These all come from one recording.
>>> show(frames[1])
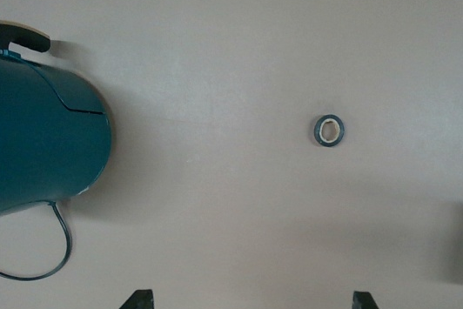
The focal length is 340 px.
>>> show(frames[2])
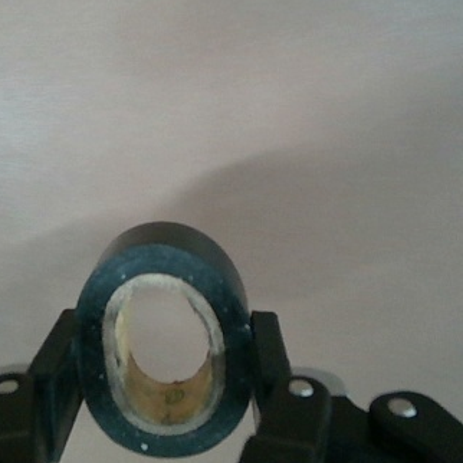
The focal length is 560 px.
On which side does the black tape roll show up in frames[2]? left
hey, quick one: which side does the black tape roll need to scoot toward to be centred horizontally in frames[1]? left
